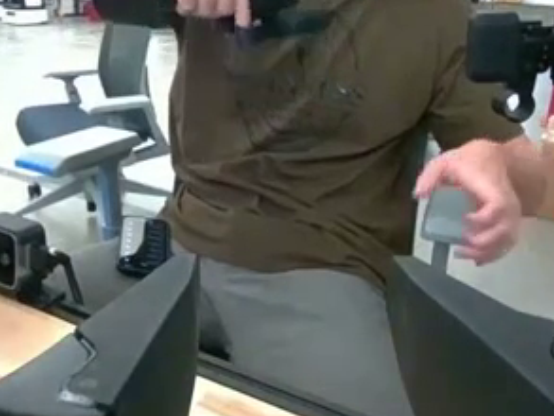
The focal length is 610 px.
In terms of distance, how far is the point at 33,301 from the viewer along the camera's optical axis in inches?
17.25

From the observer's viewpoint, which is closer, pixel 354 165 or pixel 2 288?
pixel 2 288

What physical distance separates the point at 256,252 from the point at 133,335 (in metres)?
0.730

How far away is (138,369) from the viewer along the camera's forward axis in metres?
0.067

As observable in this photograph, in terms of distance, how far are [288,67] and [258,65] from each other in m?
0.036

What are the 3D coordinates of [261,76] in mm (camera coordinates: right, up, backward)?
(-19, 158, -729)

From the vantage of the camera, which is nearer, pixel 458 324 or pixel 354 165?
pixel 458 324

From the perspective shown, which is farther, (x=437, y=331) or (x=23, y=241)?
(x=23, y=241)

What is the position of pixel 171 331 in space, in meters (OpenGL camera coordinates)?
(-0.014, -0.016, -0.081)

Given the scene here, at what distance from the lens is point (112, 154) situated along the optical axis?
103.7 cm

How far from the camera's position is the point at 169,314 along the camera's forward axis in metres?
0.080

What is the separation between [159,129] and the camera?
87.42 inches

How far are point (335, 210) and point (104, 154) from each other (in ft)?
1.461

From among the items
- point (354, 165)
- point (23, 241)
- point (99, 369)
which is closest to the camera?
point (99, 369)

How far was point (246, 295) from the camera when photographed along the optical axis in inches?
30.74

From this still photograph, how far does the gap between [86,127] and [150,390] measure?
2.149 metres

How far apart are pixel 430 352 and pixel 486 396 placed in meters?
0.016

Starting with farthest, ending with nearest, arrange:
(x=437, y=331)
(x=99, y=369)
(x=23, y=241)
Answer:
(x=23, y=241) → (x=437, y=331) → (x=99, y=369)

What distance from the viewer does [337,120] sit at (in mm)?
729

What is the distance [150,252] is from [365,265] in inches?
12.00

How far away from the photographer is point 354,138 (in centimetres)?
74.0

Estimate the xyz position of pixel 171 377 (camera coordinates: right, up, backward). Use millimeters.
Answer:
(-14, -22, -82)

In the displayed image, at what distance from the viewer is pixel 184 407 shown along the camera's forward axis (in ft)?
0.302
